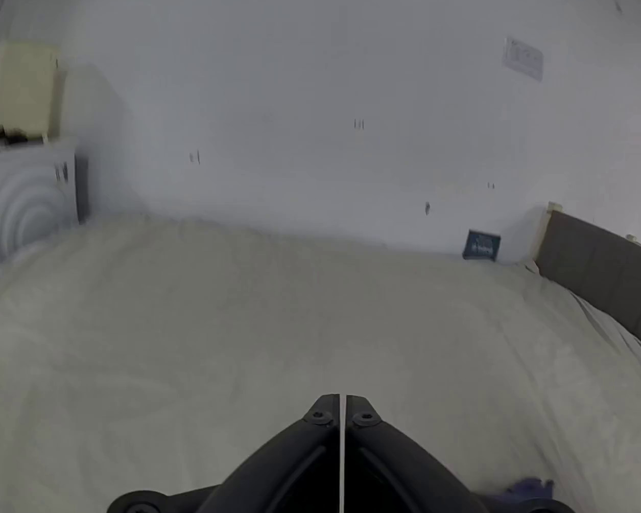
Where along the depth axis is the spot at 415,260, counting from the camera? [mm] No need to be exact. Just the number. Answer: 972
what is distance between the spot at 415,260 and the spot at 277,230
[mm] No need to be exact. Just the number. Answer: 550
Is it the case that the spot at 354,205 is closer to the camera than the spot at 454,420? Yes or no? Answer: no
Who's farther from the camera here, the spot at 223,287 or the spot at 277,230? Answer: spot at 277,230
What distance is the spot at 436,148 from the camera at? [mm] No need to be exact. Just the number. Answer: 1045
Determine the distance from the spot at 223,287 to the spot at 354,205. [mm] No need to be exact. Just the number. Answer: 703
